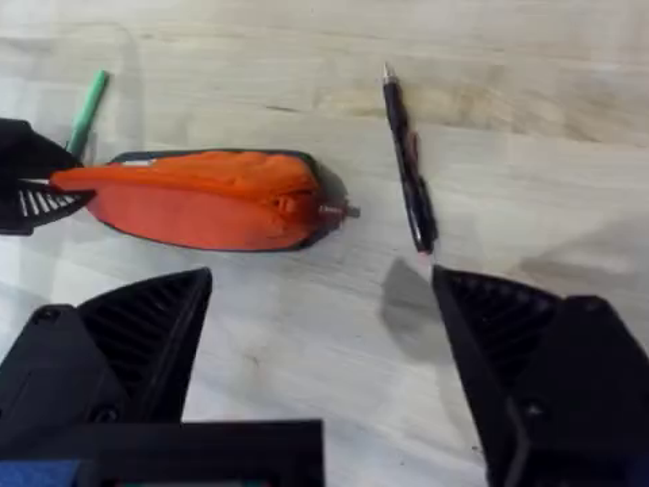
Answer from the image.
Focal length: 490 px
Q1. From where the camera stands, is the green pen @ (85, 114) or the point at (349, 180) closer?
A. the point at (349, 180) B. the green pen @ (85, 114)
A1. A. the point at (349, 180)

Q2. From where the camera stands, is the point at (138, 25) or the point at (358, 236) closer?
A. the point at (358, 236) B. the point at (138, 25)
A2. A. the point at (358, 236)

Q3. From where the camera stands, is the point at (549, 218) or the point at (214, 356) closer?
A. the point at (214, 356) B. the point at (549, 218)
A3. B. the point at (549, 218)

